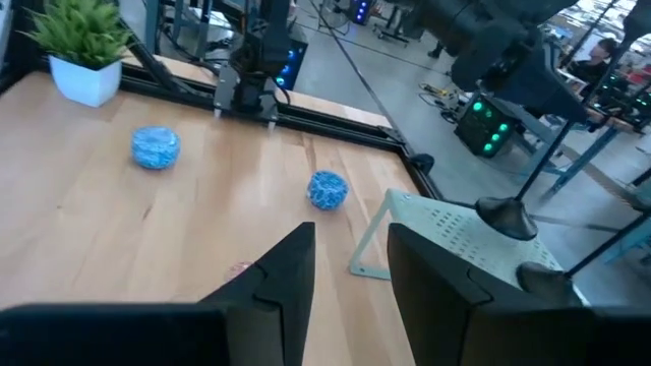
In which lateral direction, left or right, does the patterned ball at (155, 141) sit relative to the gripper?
The patterned ball at (155, 141)? left.
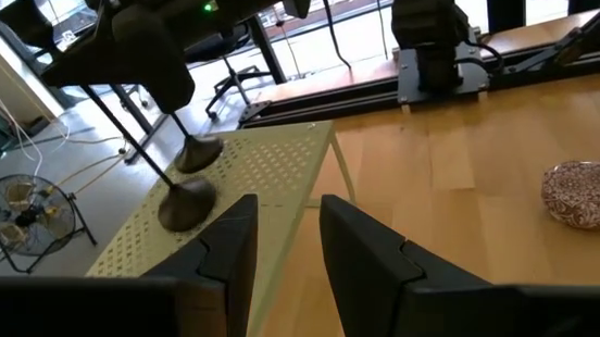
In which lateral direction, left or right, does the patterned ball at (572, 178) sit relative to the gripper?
The patterned ball at (572, 178)? right.
